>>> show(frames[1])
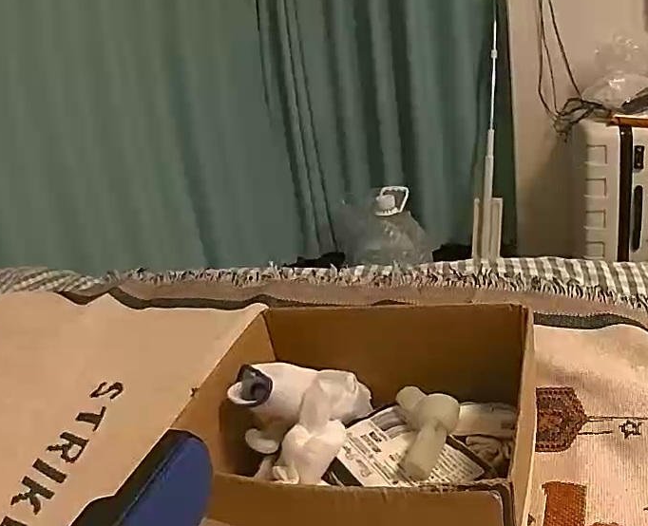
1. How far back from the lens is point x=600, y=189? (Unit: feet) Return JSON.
{"estimate_ft": 5.3}
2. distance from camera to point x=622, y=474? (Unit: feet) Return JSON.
{"estimate_ft": 1.2}
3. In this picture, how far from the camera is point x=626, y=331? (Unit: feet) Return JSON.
{"estimate_ft": 1.6}
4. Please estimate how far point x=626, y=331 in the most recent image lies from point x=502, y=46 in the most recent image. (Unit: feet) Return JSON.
{"estimate_ft": 5.7}
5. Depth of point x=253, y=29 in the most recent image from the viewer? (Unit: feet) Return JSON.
{"estimate_ft": 6.9}
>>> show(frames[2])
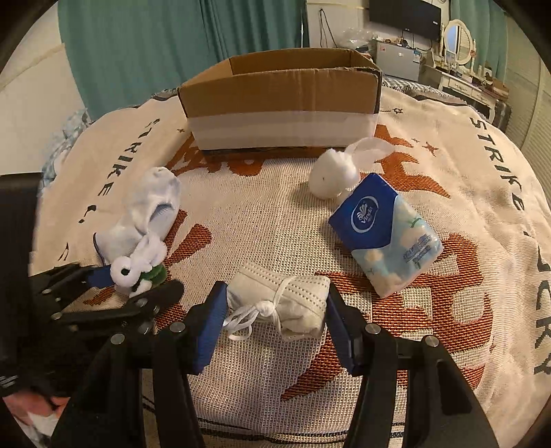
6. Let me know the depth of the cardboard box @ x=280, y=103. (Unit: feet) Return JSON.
{"estimate_ft": 0.6}
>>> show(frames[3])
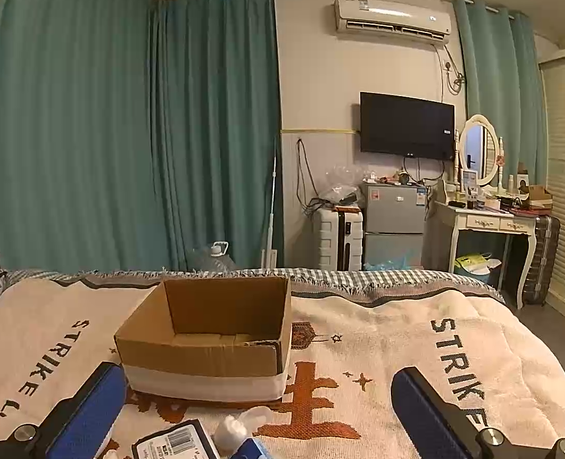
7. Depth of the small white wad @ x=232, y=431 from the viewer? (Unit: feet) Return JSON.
{"estimate_ft": 0.9}
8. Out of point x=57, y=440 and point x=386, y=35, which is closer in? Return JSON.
{"estimate": "point x=57, y=440"}
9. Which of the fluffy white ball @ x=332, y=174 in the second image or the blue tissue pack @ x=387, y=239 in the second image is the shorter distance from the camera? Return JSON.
{"estimate": "blue tissue pack"}
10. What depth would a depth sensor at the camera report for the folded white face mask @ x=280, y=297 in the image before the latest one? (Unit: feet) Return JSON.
{"estimate_ft": 0.3}
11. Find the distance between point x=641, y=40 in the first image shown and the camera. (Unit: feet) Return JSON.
{"estimate_ft": 5.7}
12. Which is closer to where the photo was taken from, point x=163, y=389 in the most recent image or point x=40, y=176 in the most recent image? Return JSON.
{"estimate": "point x=163, y=389 in the most recent image"}
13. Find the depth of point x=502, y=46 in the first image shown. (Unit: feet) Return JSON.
{"estimate_ft": 6.5}
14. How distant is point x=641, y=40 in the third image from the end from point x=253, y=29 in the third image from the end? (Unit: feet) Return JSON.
{"estimate_ft": 4.7}
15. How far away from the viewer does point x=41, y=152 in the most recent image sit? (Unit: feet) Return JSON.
{"estimate_ft": 3.4}
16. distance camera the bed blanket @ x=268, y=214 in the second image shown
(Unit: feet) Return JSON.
{"estimate_ft": 0.6}
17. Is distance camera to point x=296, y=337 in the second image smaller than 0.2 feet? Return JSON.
{"estimate": false}
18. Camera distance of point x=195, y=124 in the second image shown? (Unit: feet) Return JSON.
{"estimate_ft": 0.7}
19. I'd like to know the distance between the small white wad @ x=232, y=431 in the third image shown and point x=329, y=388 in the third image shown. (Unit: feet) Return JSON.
{"estimate_ft": 0.6}
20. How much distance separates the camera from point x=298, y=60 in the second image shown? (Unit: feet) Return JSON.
{"estimate_ft": 0.9}
